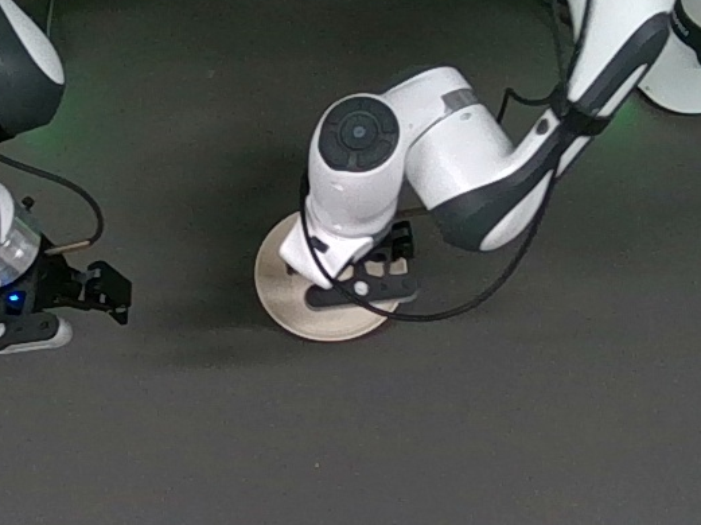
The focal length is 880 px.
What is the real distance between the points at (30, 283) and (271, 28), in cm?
68.4
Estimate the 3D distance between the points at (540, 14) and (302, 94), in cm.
37.8
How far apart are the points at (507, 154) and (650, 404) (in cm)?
46.5
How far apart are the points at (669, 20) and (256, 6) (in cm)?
79.1
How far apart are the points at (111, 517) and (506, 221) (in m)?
0.59
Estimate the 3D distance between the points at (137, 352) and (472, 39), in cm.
66.9
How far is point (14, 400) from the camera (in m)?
1.12
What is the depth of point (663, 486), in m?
1.04
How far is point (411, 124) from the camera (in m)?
0.75
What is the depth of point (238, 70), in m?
1.27
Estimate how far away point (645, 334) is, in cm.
111.6
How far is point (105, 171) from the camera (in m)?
1.24
